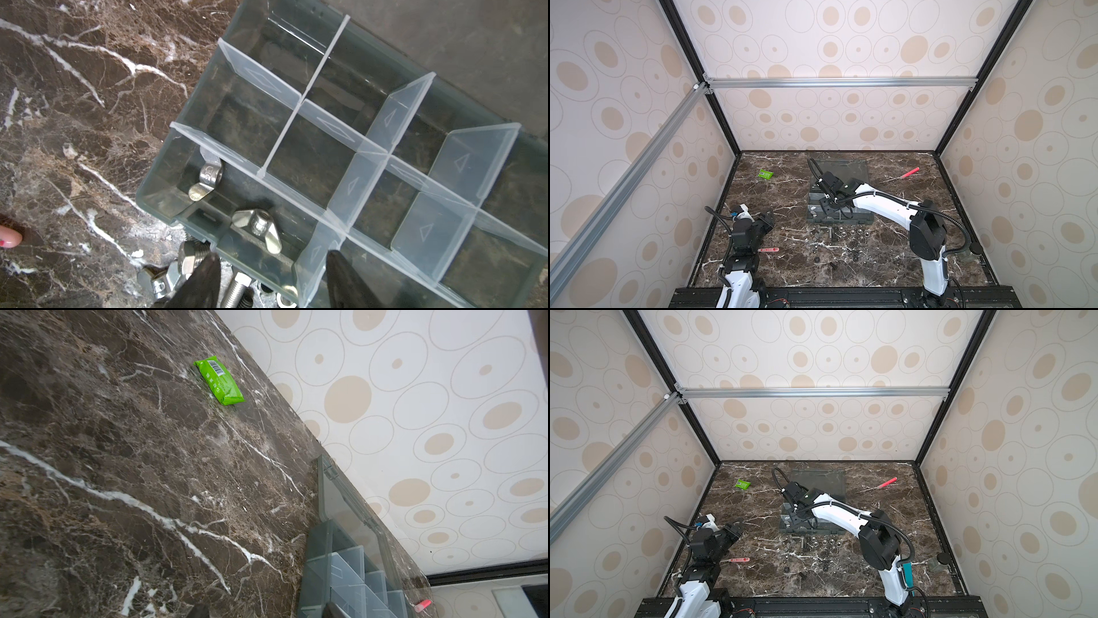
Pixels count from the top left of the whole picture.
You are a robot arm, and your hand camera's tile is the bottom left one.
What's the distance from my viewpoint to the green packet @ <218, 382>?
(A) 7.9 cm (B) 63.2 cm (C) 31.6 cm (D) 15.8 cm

C

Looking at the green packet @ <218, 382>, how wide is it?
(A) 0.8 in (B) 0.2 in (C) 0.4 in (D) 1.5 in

D

